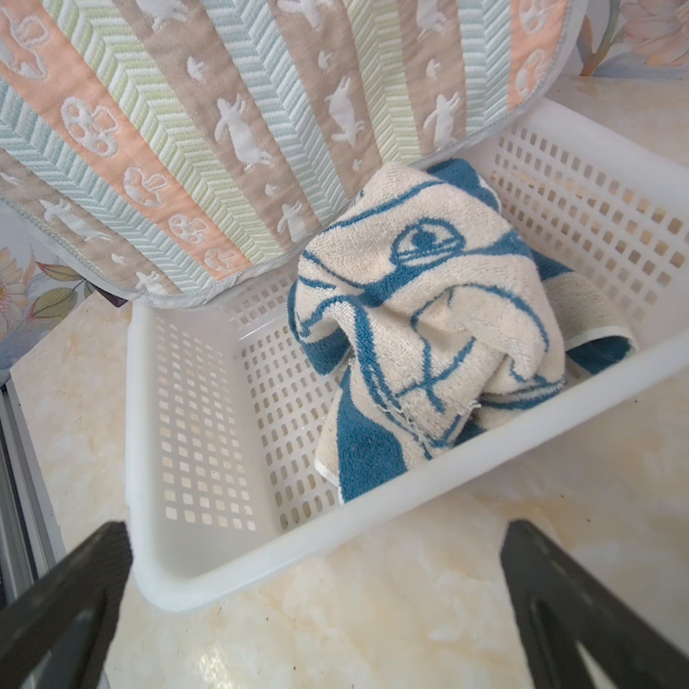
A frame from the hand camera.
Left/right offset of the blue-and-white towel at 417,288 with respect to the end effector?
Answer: My estimate is 5.4 centimeters to the right.
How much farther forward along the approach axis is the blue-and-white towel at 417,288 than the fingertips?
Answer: Still 13.5 centimeters.
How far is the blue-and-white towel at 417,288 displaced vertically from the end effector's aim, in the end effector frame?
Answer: It's 1.4 centimeters up.
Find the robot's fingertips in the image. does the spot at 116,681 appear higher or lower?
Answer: The spot at 116,681 is lower in the image.
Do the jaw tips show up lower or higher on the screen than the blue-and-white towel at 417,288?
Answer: The jaw tips are lower in the picture.
